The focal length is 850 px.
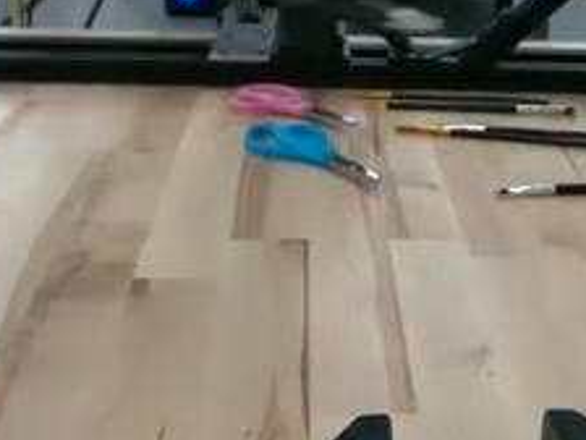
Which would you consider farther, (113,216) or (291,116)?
(291,116)

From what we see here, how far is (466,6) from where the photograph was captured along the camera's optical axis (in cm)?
113.9

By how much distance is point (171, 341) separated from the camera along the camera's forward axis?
1.231ft

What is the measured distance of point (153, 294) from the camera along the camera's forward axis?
0.413m

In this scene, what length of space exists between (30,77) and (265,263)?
0.371m

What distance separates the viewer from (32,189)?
52.4cm

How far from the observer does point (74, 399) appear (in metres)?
0.339

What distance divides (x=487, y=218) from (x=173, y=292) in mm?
189

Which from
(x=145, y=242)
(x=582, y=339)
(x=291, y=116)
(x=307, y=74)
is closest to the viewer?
(x=582, y=339)

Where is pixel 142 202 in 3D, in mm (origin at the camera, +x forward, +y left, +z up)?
(509, 86, 9)

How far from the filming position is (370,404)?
333 mm

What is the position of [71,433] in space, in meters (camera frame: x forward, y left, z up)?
(0.320, 0.082, -0.080)

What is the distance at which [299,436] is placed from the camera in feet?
1.039

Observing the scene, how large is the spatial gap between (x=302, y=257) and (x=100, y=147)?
0.205m

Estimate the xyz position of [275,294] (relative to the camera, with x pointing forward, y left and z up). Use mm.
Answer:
(412, 7, -36)

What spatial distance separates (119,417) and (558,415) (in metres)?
0.252

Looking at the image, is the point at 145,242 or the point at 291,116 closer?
the point at 145,242

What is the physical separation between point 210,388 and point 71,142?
11.91 inches

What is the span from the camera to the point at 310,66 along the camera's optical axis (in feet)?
2.334

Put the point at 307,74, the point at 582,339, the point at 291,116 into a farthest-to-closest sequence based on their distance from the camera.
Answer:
the point at 307,74 > the point at 291,116 > the point at 582,339

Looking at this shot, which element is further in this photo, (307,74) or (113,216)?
(307,74)

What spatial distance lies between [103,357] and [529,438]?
0.590 ft

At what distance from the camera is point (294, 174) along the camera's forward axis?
0.546 metres
